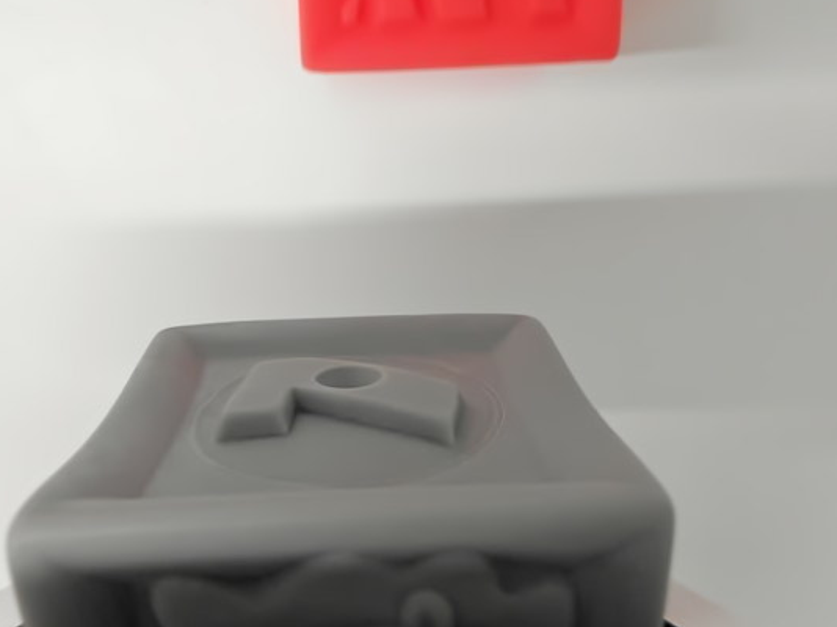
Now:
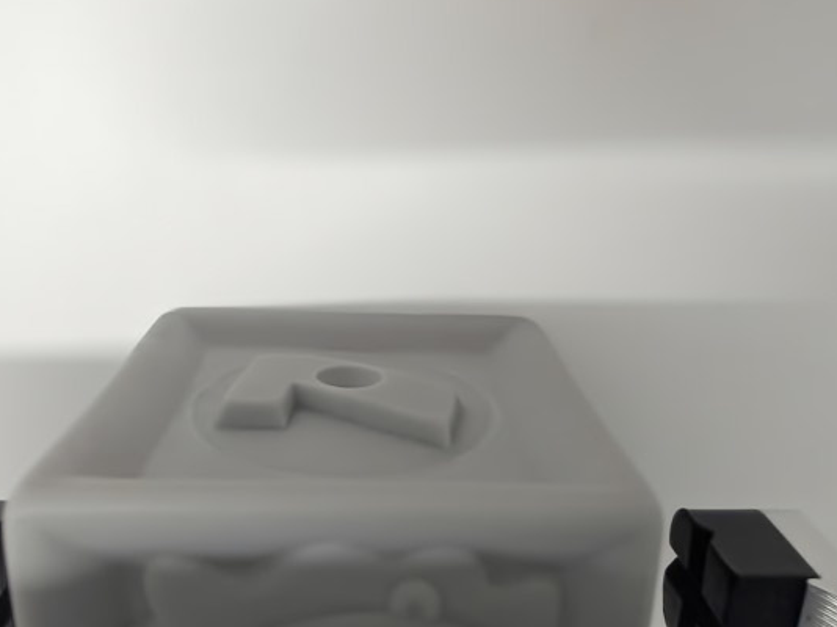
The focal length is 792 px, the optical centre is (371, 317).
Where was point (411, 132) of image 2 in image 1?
[369, 266]
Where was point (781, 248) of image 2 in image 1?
[572, 327]
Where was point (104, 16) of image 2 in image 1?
[207, 208]
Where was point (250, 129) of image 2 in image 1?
[283, 264]
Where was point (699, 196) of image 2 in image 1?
[526, 300]
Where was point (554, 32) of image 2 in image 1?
[444, 216]
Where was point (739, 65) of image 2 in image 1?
[542, 233]
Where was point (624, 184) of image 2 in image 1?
[485, 293]
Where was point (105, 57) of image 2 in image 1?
[207, 228]
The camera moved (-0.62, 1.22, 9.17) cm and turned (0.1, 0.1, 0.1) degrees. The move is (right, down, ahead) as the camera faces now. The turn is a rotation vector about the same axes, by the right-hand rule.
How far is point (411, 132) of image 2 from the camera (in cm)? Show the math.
Same point in image 1: (369, 266)
Lens distortion: small
Without the rotation = (369, 266) rotated by (-0.1, -0.1, -0.1) degrees = (368, 267)
Parallax in y = 267 − 132 = 135 px
Pixels from centre = 267 − 317 = -50 px
Depth = (focal length × move down − pixels from centre × move ahead) ÷ parallax = (792 × 1.22 − (-50) × 9.17) ÷ 135 = (966.24 − (-458.5)) ÷ 135 = 1424.74 ÷ 135 = 10.6 cm
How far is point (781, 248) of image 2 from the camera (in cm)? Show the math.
Same point in image 1: (572, 327)
Lens distortion: small
Without the rotation = (572, 327) rotated by (-0.1, -0.1, -0.1) degrees = (571, 328)
Parallax in x = 571 − 781 = -210 px
Pixels from centre = 571 − 371 = 200 px
Depth = (focal length × move right − pixels from centre × move ahead) ÷ parallax = (792 × (-0.62) − 200 × 9.17) ÷ (-210) = (-491.04 − 1834) ÷ (-210) = -2325.04 ÷ (-210) = 11.1 cm
